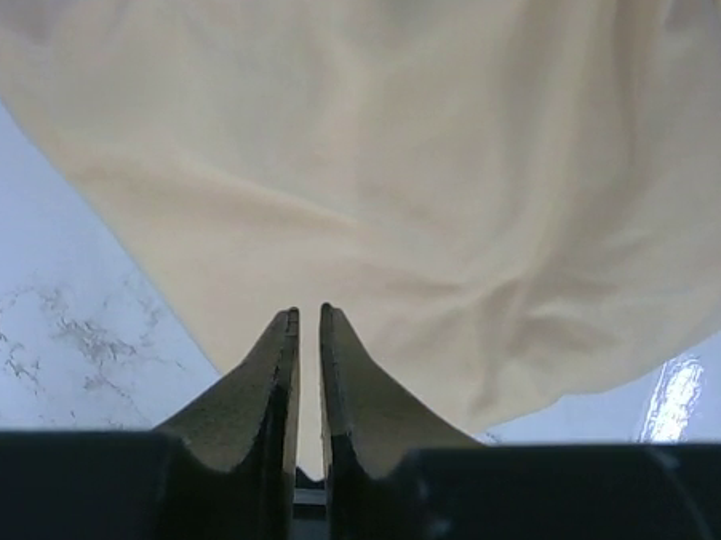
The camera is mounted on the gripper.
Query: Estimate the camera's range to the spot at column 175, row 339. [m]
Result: 0.289
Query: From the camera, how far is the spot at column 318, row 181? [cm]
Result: 21.3
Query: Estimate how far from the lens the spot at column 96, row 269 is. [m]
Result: 0.269
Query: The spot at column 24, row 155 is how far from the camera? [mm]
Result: 242
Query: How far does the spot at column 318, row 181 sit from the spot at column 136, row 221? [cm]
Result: 6.8
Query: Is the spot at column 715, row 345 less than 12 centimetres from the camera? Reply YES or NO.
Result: NO
